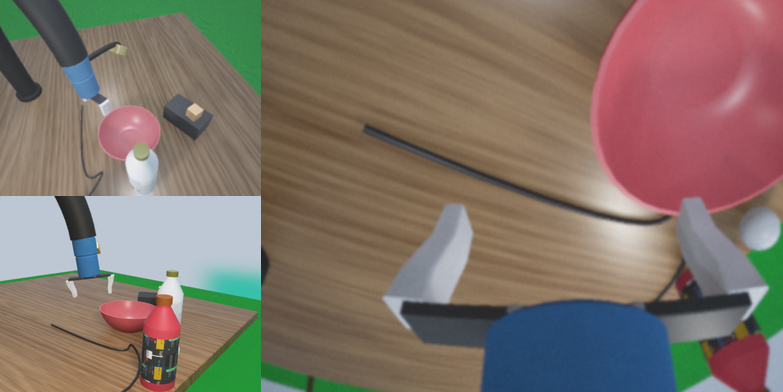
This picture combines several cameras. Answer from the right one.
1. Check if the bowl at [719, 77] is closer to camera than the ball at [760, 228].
yep
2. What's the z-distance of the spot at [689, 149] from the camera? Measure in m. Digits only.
0.23
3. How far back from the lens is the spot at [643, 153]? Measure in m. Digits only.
0.22
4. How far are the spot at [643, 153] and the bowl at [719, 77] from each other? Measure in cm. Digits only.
8
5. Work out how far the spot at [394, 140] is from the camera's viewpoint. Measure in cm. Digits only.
22
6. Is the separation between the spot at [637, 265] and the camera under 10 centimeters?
nope
